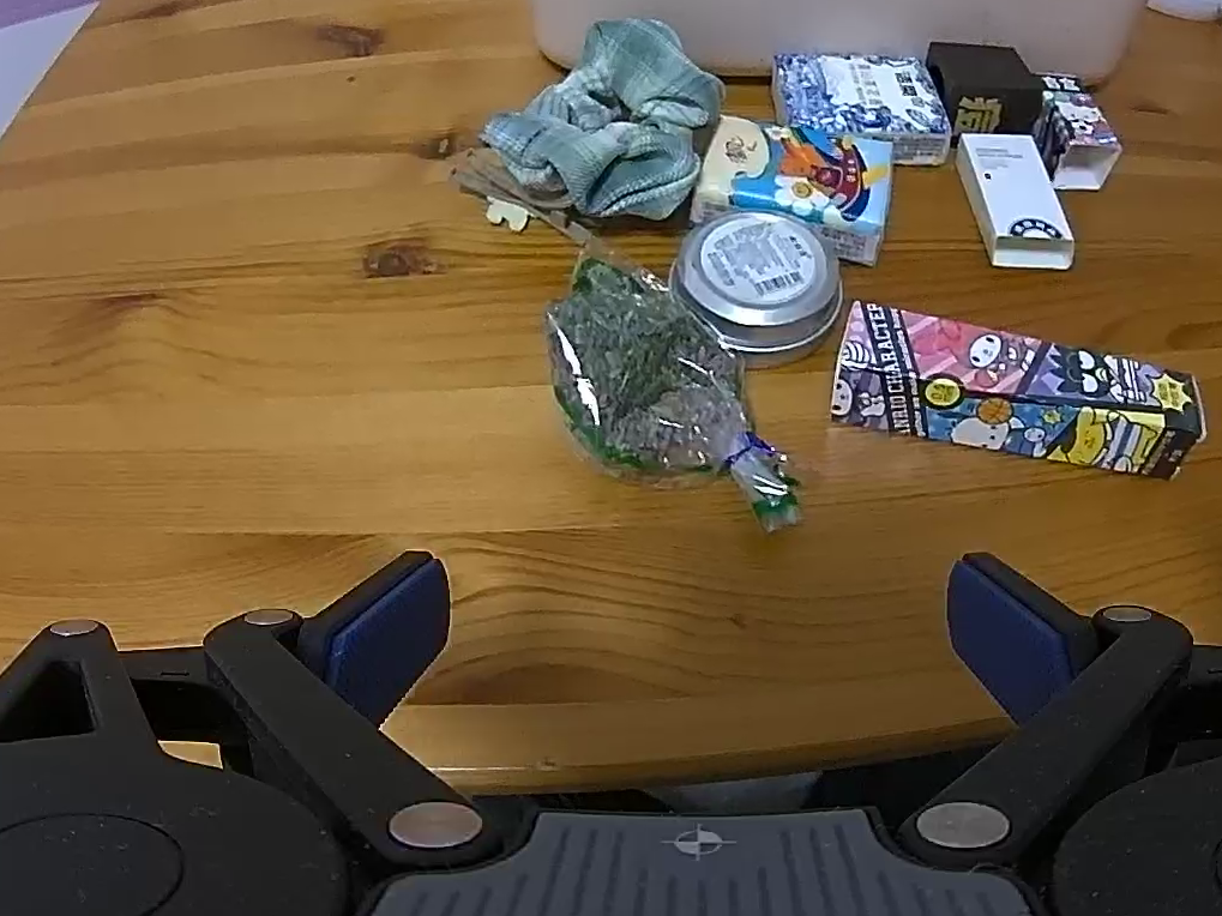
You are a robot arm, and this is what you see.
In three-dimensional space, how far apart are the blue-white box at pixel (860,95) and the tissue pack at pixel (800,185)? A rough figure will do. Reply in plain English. The vector from the blue-white box at pixel (860,95) to the tissue pack at pixel (800,185) has a length of 63 millimetres.
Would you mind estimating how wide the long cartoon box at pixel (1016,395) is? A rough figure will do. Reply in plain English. From the image, the width of the long cartoon box at pixel (1016,395) is estimated at 35 millimetres.
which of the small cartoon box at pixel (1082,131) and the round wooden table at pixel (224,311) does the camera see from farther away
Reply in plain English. Comparing the small cartoon box at pixel (1082,131) with the round wooden table at pixel (224,311), the object at greater depth is the small cartoon box.
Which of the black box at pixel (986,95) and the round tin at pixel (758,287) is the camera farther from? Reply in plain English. In terms of distance to the camera, between the black box at pixel (986,95) and the round tin at pixel (758,287) the larger belongs to the black box.
